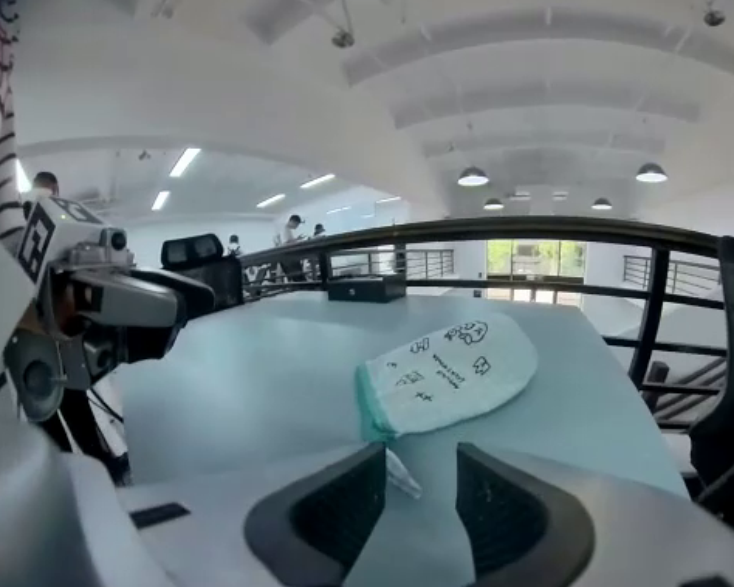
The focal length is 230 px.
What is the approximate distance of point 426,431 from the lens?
183 millimetres

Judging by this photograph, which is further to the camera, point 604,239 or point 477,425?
point 604,239

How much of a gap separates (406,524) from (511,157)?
6.28m

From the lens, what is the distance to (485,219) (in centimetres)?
73.0

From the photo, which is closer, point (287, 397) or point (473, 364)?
point (473, 364)

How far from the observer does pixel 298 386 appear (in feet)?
0.98

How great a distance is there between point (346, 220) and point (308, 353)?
6116 mm

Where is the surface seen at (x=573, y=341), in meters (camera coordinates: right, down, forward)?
(0.367, 0.078, 0.312)

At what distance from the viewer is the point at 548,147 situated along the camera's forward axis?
372.2 centimetres

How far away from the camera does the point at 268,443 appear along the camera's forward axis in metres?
0.19

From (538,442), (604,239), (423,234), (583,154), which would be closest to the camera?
(538,442)

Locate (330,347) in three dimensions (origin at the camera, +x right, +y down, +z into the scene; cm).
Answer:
(-6.8, 9.8, 42.5)

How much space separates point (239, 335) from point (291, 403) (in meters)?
0.39

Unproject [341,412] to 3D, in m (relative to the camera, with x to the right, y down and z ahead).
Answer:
(-0.031, 0.126, 0.233)

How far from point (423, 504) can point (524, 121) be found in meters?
5.48

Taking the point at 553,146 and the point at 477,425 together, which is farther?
the point at 553,146

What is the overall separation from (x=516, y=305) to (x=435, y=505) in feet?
2.08

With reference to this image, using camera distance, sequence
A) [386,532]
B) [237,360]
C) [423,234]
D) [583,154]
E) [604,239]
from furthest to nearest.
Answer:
[583,154]
[423,234]
[604,239]
[237,360]
[386,532]

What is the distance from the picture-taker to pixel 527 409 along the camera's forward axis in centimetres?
18.4

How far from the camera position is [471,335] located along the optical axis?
226mm

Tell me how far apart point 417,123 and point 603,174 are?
14.918ft

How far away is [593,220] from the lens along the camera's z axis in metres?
0.52

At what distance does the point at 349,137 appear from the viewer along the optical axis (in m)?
3.79
